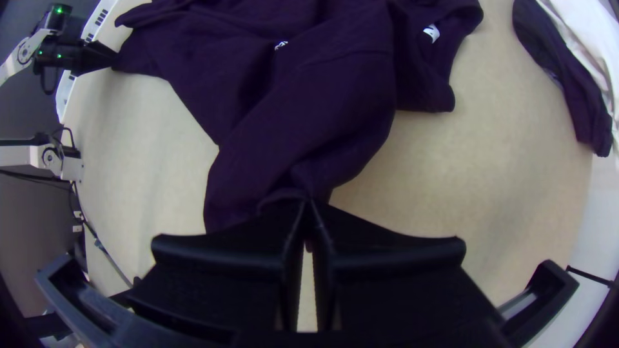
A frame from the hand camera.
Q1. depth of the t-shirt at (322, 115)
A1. Roughly 12.5 centimetres from the viewpoint.

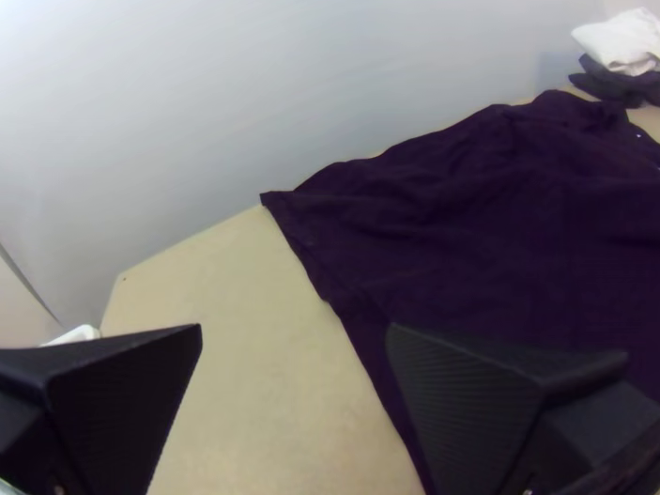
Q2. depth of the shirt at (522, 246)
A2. Roughly 24.4 centimetres from the viewpoint.

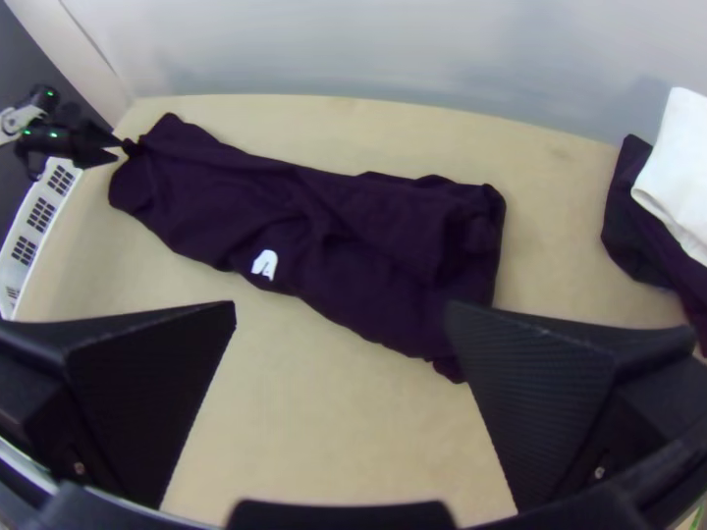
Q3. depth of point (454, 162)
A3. Roughly 36.5 centimetres from the viewpoint.

